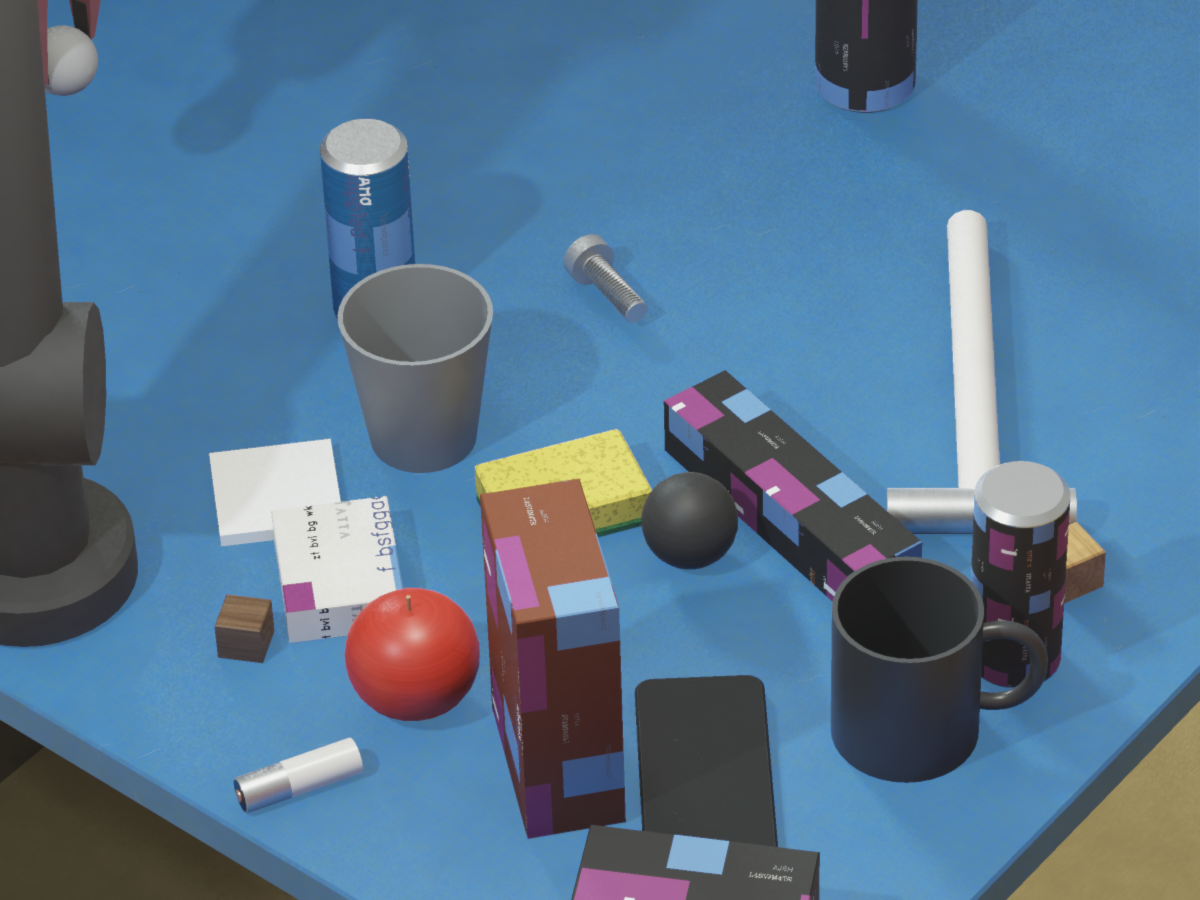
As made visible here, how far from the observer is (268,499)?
275.3cm

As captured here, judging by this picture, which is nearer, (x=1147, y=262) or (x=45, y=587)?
(x=45, y=587)

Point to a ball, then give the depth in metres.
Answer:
(69,60), 2.802 metres

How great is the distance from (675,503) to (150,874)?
1.239 meters

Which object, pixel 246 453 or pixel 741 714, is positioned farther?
pixel 246 453

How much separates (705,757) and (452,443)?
0.291m

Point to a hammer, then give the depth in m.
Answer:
[967,389], 2.787 m

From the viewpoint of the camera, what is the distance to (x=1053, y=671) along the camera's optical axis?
103.66 inches

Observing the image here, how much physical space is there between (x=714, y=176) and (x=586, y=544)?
0.550 meters

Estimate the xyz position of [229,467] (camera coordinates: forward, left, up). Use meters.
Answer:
(2.775, 0.222, -0.010)

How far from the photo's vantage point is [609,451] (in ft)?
9.016

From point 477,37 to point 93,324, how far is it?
56.6 cm

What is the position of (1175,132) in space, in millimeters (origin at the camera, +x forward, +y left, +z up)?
(3003, -373, 206)

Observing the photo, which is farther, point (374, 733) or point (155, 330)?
point (155, 330)

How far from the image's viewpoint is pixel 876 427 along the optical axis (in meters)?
2.800

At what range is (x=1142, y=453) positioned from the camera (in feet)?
9.110

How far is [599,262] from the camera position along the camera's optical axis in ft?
9.469

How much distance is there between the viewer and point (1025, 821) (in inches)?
100.67

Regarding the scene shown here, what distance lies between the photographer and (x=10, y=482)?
8.595 ft
